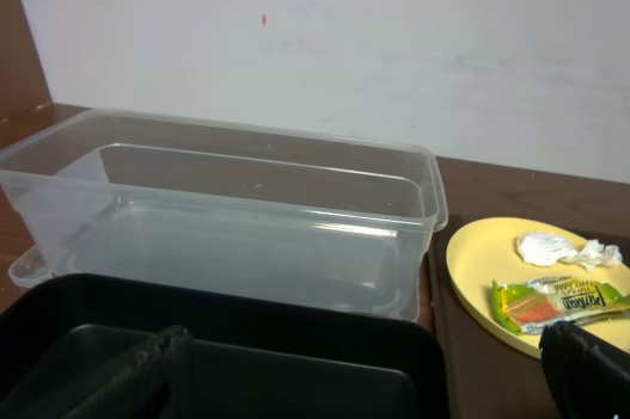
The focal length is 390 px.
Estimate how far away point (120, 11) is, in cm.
55.2
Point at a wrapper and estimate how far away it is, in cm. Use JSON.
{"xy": [561, 304], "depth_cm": 34.1}
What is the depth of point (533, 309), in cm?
32.4
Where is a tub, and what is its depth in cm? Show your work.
Position in the image: (221, 219)
Edges: (0, 183), (431, 235)
Size in pixels = √((431 − 0)² + (235 − 183)²) = 434 px
Physical size ≈ 29.8 cm
Depth = focal length × physical size / size in pixels = 390 × 29.8 / 434 = 26.8 cm
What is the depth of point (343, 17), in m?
0.525
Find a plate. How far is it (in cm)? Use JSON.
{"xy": [483, 260], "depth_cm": 38.8}
